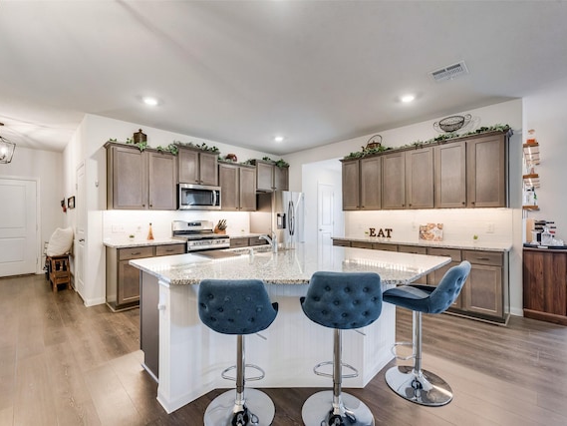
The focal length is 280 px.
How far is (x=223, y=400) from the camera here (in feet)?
6.24

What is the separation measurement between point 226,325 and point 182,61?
239 cm

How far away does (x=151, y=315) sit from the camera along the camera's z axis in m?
2.19

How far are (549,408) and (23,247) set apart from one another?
8.36 m

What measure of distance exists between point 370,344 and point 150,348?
1738 millimetres

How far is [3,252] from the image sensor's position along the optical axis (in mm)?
5661

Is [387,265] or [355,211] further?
[355,211]

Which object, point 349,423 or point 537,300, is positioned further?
point 537,300

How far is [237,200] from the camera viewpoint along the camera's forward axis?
545 centimetres

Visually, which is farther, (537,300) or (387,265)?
(537,300)

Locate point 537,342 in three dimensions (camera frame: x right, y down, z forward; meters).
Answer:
(2.57, 1.31, 2.81)

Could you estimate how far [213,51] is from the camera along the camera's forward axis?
2445 mm

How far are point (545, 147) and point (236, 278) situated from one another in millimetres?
6035

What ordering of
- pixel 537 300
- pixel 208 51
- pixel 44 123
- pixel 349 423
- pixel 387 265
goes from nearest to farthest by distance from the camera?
pixel 349 423 → pixel 387 265 → pixel 208 51 → pixel 537 300 → pixel 44 123

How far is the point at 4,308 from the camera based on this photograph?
3.81m

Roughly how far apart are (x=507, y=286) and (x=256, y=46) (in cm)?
393

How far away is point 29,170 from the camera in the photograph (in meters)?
5.93

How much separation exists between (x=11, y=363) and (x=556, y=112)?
6.76 meters

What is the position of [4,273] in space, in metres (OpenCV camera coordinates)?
(-5.73, 1.25, 5.68)

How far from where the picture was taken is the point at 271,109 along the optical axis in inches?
149

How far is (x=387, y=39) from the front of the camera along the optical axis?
2264 millimetres

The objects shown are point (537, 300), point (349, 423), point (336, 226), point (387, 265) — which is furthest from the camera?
point (336, 226)

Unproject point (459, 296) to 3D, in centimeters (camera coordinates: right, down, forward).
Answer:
(222, 105, 349)
